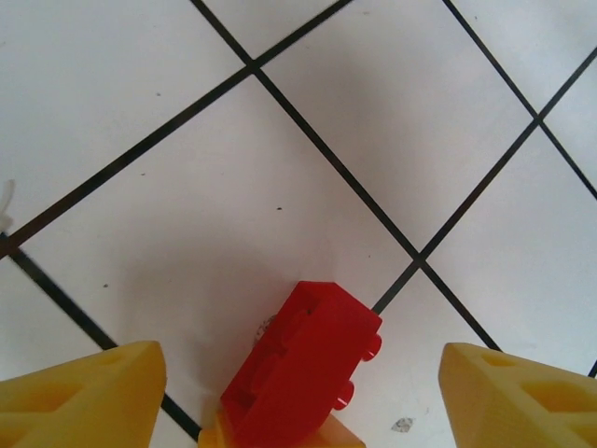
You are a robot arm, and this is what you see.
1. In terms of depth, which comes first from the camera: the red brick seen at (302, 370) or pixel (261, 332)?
The red brick seen at (302, 370), it seems.
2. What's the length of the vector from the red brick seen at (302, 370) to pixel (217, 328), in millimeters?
The distance is about 36 millimeters.
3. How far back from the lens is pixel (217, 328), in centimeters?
Somewhere near 12.2 centimeters.
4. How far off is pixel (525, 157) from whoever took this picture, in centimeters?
Approximately 17.3 centimeters.
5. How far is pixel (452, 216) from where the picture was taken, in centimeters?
Approximately 15.6 centimeters.
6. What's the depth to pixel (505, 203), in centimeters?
Somewhere near 16.6 centimeters.
